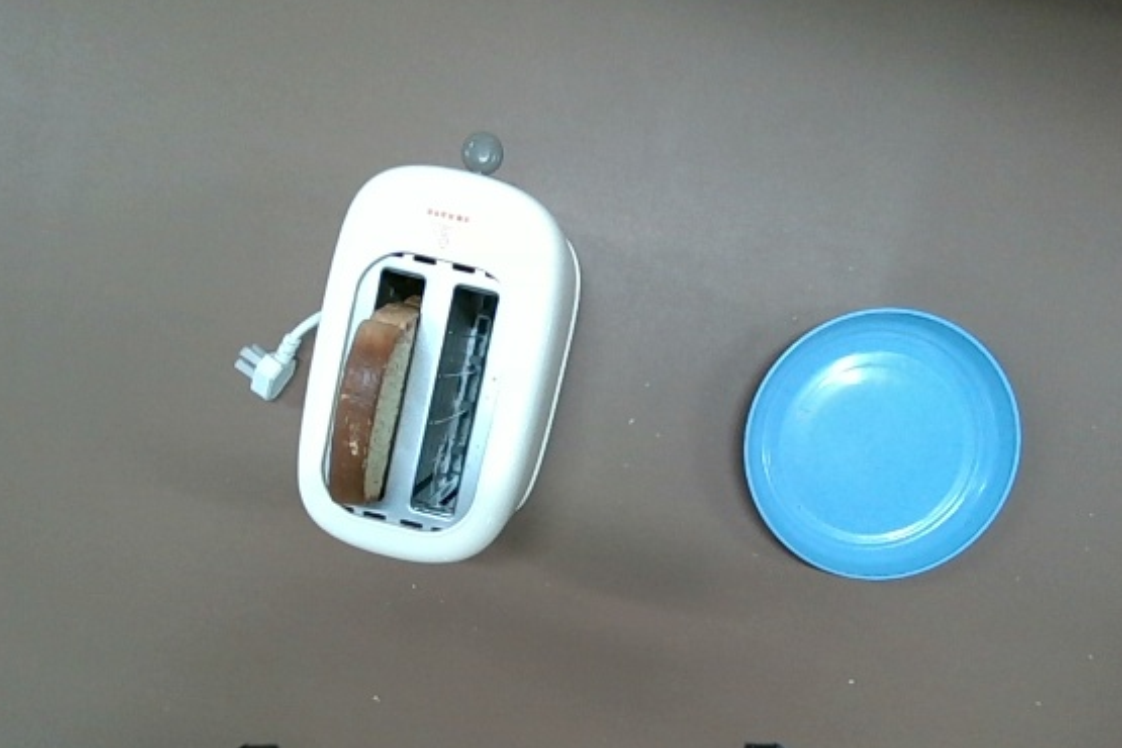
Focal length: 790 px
how wide would u say the blue plate located at (884, 425) is
No need to be exact. About 20 cm
The bread slice located at (366, 415) — depth? No need to be exact. About 38 cm
distance from the blue plate located at (884, 425) to the bread slice located at (366, 415)? No need to be exact. About 39 cm
From this vantage point, how far off is the blue plate located at (884, 425)? No need to be exact. About 58 cm
